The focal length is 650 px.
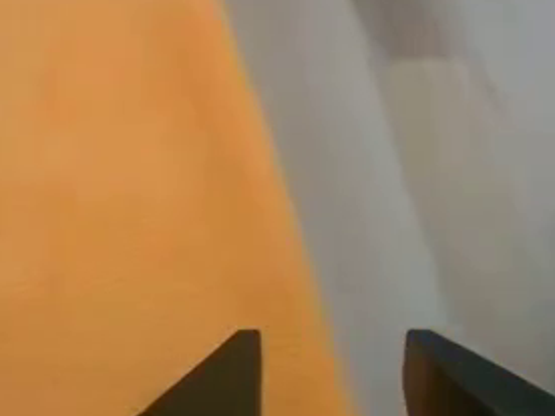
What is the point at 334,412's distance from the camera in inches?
6.14

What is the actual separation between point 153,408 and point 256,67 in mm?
147

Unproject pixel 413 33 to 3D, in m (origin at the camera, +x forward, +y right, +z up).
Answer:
(0.225, 0.046, 0.059)

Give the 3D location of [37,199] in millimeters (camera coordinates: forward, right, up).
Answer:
(159, -59, 2)

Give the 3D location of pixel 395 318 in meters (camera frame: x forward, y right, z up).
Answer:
(0.184, 0.033, -0.031)

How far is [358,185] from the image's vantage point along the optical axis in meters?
0.198

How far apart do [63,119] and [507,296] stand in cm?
13.6

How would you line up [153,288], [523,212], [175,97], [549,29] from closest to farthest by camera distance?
[153,288] < [175,97] < [523,212] < [549,29]

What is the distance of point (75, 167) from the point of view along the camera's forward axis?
16.4cm

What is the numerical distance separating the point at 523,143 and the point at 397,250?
63 mm

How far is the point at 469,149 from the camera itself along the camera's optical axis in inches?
8.36

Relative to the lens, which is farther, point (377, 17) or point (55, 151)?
point (377, 17)

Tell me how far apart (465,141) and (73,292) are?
13.1 cm

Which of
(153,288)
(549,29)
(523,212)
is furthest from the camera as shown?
(549,29)

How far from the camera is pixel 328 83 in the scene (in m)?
0.209

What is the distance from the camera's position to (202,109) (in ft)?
0.582

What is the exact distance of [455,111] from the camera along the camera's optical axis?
0.217m

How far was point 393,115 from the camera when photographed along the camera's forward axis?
0.690ft

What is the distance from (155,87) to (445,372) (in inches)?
4.69

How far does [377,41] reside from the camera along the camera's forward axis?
22.0 centimetres

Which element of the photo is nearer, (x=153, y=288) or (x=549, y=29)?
(x=153, y=288)

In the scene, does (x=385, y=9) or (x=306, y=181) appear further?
(x=385, y=9)

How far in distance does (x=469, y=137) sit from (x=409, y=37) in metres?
0.040
